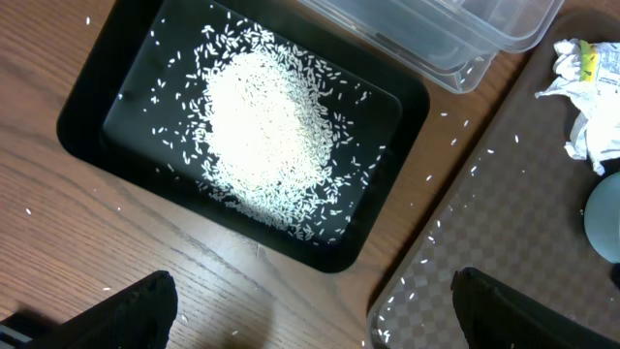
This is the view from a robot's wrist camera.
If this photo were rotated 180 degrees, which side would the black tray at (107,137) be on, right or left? Right
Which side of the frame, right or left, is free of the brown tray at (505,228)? Left
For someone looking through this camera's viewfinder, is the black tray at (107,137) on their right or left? Left
